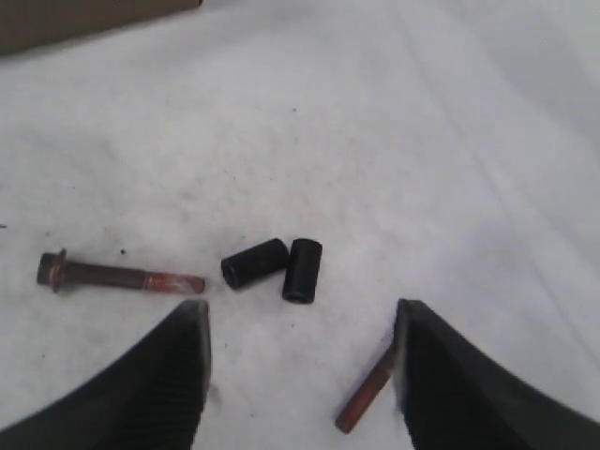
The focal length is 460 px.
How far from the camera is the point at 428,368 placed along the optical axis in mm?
93

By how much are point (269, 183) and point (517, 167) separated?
21.9 cm

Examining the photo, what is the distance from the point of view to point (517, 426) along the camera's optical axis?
66mm

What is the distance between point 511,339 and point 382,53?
0.237m

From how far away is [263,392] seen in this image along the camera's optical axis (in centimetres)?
23.8

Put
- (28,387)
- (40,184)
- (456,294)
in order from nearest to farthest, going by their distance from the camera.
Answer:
(28,387) → (40,184) → (456,294)

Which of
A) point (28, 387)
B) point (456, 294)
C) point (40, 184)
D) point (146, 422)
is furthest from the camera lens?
point (456, 294)

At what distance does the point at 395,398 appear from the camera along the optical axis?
26.3cm

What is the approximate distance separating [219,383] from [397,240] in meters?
0.147

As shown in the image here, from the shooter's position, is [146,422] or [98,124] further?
[98,124]

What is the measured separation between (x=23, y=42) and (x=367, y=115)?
0.732 feet

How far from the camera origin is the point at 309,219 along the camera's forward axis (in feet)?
0.951

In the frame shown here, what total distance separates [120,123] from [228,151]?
0.064m

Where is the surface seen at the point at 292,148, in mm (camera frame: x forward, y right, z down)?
(308, 0, -40)

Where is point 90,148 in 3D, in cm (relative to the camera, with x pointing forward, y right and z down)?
(25.7, -11.3, -3.4)

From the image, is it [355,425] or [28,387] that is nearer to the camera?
[28,387]

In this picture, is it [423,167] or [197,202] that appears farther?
[423,167]

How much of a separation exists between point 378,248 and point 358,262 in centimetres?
1.9

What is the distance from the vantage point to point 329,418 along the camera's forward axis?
0.805 feet

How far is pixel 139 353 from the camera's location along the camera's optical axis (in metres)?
0.088

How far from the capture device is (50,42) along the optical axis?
0.270 meters

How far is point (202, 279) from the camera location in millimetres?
245

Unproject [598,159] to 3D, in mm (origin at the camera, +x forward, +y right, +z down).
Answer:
(424, 279, -45)
